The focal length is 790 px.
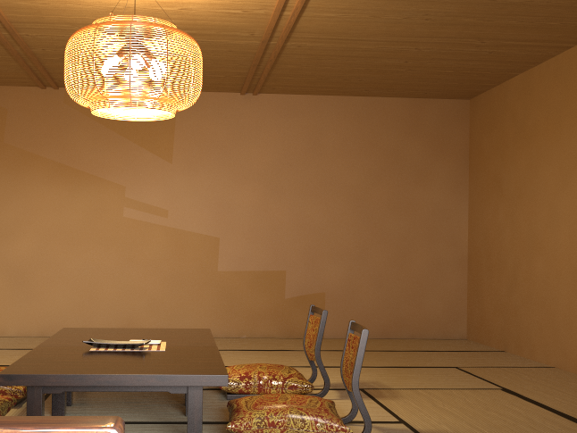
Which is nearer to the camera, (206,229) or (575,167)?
(575,167)

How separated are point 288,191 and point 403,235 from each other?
1.28 m

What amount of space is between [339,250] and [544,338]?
2.32 m

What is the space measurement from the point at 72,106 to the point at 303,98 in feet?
7.67

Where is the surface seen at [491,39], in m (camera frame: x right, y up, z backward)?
(1.51, 1.32, -6.07)

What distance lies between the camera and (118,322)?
309 inches

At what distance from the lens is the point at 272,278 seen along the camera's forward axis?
8.08 metres

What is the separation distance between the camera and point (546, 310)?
6.60m

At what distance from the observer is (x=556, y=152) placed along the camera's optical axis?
6518mm

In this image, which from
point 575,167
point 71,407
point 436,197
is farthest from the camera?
point 436,197

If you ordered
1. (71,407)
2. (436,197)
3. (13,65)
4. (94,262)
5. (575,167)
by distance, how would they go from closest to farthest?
1. (71,407)
2. (575,167)
3. (13,65)
4. (94,262)
5. (436,197)

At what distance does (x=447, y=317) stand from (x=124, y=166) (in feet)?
12.0

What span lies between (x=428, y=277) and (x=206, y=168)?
2556 millimetres

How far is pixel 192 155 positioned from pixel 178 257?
3.42 ft

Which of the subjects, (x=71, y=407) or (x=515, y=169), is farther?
(x=515, y=169)

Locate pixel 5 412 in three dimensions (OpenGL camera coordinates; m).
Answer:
(-1.42, -0.99, -3.87)

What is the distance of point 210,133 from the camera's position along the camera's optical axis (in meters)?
8.06

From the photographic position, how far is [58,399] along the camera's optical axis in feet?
13.5

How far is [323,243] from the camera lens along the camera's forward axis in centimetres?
818

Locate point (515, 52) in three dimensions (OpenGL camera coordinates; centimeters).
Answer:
(180, 130, -645)

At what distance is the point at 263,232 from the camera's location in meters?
8.09

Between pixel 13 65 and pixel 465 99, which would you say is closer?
pixel 13 65

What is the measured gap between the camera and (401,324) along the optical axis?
8249 mm
